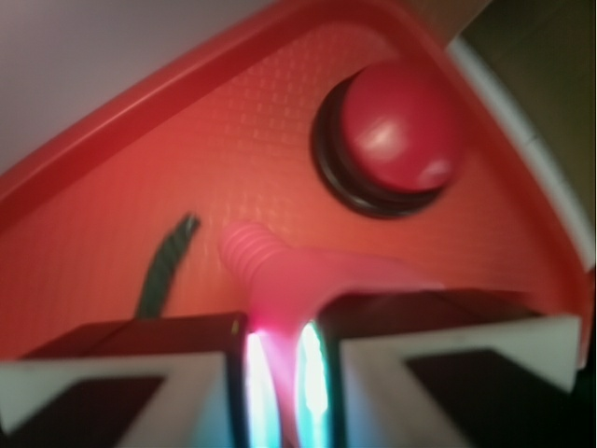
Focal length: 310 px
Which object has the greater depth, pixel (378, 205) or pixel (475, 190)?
Pixel (475, 190).

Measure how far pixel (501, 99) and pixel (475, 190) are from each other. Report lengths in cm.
8.1 cm.

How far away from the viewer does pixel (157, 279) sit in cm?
15.6 cm.

